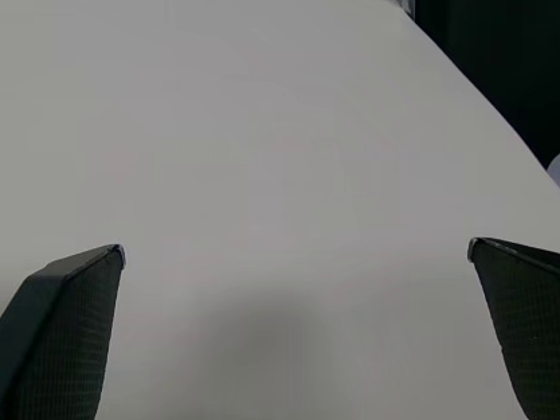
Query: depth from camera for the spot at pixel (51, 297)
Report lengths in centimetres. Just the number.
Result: 6.9
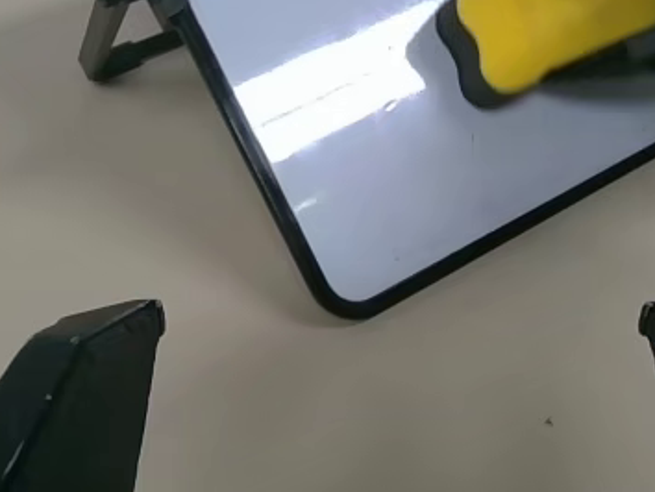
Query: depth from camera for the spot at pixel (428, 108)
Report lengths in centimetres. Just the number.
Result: 21.5
